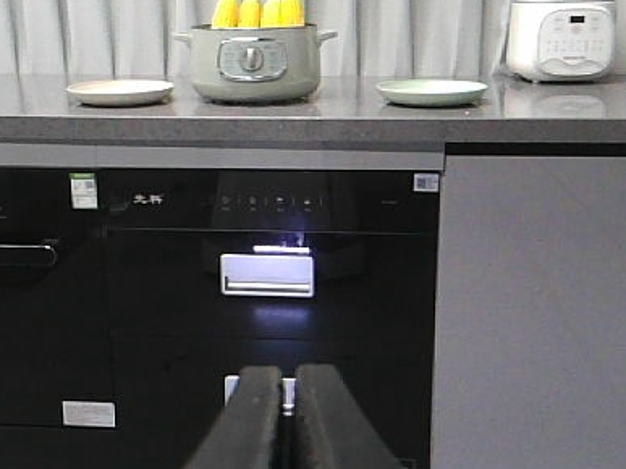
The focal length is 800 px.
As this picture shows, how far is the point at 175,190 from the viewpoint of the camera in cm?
138.3

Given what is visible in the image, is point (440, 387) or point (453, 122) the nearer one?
point (453, 122)

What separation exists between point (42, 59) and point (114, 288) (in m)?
0.808

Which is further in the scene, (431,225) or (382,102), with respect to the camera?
(382,102)

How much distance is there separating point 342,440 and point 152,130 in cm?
129.2

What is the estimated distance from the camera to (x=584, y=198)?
1330 mm

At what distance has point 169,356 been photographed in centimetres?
148.2

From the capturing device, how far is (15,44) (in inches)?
78.34

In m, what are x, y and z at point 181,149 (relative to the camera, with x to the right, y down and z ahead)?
(-0.221, -0.144, 1.357)

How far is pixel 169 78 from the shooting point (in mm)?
1881

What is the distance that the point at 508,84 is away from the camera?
169.8 centimetres

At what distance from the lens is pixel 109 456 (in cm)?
155.8

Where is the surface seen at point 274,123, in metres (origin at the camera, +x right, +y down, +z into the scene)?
(-0.063, -0.183, 1.321)

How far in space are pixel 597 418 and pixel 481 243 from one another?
39.0 centimetres

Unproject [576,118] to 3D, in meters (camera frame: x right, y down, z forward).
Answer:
(0.417, -0.183, 1.289)

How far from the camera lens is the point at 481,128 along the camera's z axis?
1300 millimetres

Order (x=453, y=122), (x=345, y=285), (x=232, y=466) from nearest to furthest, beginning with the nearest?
(x=232, y=466)
(x=453, y=122)
(x=345, y=285)

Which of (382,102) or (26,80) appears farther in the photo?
(26,80)

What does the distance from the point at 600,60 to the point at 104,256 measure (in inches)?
42.07

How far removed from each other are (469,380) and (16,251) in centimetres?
83.5

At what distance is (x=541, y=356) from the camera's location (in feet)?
4.675

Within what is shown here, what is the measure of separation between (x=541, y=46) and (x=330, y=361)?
78.5 centimetres

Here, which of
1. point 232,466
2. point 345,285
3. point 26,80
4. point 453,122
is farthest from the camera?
point 26,80
